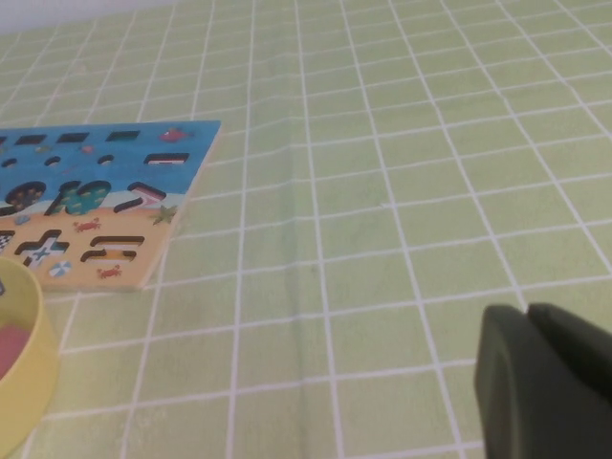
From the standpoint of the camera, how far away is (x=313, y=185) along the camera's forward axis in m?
0.409

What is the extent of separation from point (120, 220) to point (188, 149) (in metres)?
0.088

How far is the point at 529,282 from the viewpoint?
0.318 metres

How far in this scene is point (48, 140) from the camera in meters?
0.496

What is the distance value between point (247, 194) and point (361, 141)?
0.100m

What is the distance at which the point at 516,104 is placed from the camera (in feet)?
1.465

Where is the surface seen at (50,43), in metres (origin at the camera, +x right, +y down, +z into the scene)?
(-0.289, -0.225, 0.680)

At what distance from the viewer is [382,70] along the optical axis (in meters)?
0.518

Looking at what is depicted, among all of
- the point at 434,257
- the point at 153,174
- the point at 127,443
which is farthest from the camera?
the point at 153,174

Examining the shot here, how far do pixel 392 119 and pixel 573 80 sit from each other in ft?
0.479

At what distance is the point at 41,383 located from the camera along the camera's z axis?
0.943 feet

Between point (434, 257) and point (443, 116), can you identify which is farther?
point (443, 116)

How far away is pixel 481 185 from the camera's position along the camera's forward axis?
0.383 meters

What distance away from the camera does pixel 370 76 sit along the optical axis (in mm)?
512

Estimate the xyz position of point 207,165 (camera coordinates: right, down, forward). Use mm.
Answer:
(-70, -54, 441)

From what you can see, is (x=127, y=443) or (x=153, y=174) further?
(x=153, y=174)

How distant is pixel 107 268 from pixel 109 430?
11.6cm
